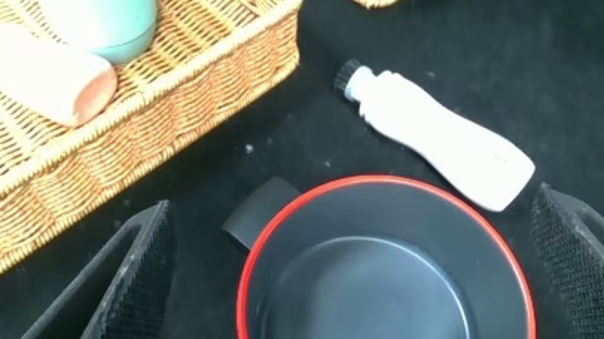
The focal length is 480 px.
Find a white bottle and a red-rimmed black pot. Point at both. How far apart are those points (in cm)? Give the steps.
White bottle: at (475, 156), depth ~ 31.5 cm
Red-rimmed black pot: at (386, 320), depth ~ 29.9 cm
Offset across the image ~ 12.1 cm
Depth offset = 31.5 - 29.9 = 1.6 cm
Straight-line distance = sqrt(offset across the image**2 + depth offset**2) = sqrt(12.1**2 + 1.6**2) = 12.2 cm
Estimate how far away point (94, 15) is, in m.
0.31
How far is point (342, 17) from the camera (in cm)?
40.4
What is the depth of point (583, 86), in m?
0.39
